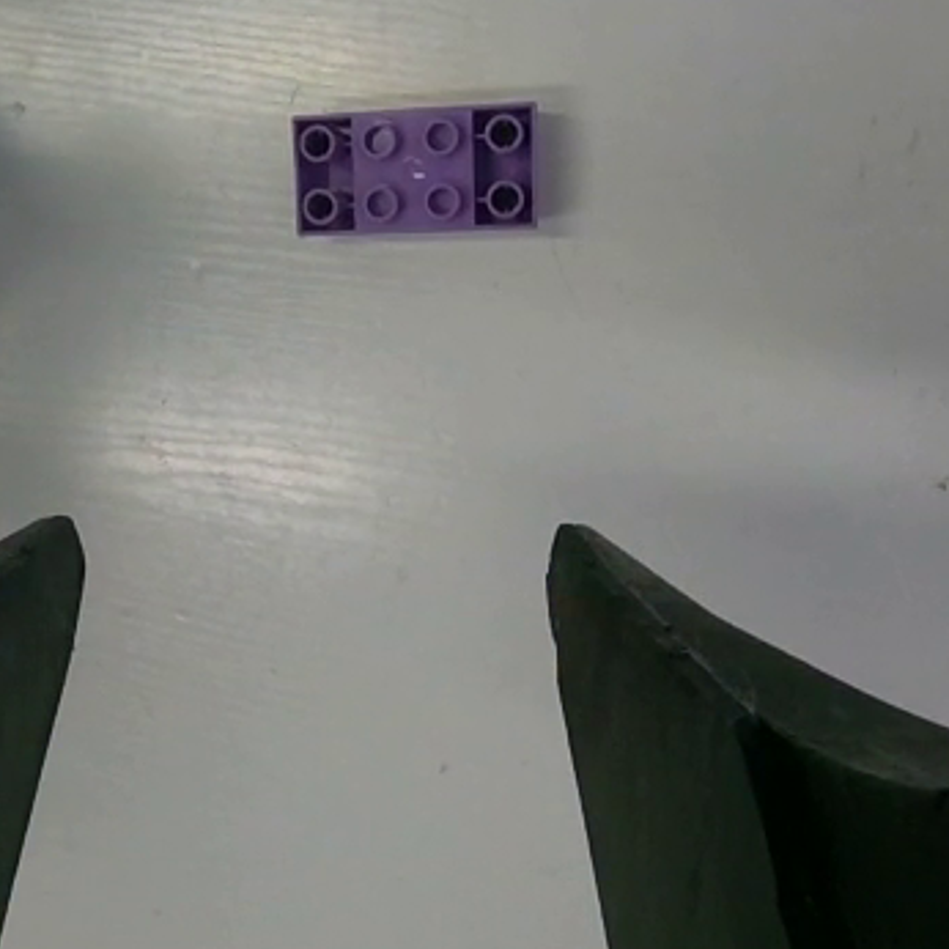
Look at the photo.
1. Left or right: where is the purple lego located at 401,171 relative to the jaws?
right
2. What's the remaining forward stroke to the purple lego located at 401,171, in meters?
0.146
